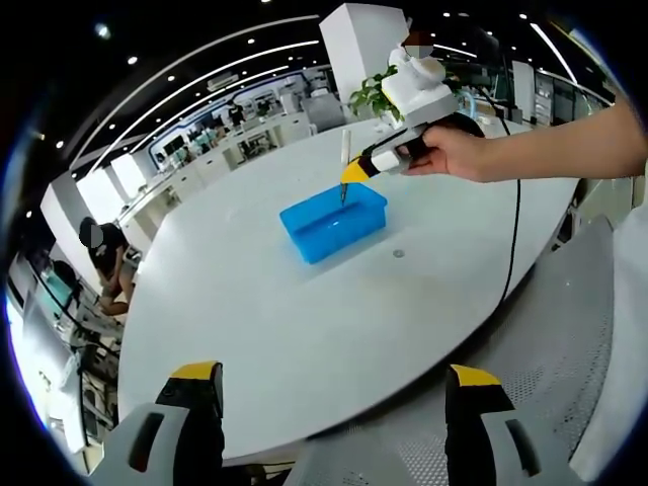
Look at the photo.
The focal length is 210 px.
camera depth of the surface at (244, 309) ... 33 cm
the surface at (359, 119) to the surface at (428, 187) dist ... 232 cm
the surface at (334, 221) z-depth ... 43 cm
the surface at (205, 232) depth from viewpoint ... 56 cm
3D dist the surface at (205, 232) to the surface at (334, 221) ... 42 cm
